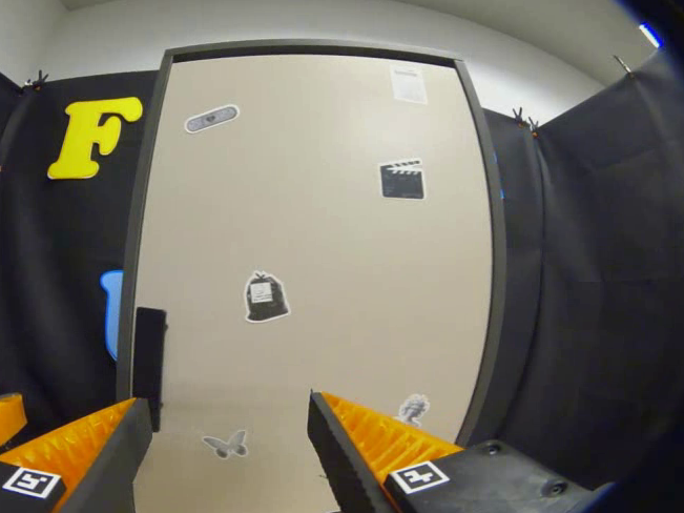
Query: Depth of the point at (x=309, y=264) from the viewer?
Result: 0.299 meters
Query: I'd like the distance from the camera to the handle near (x=149, y=353).
Result: 0.257 meters
Query: Where along the depth axis is the cabinet near (x=315, y=303), counting from the camera?
Result: 0.295 meters
Query: From this vantage point, how far off is the point at (x=378, y=443)?
Result: 0.104 meters
Query: What depth does the camera see the point at (x=292, y=93) at?
Result: 0.322 meters
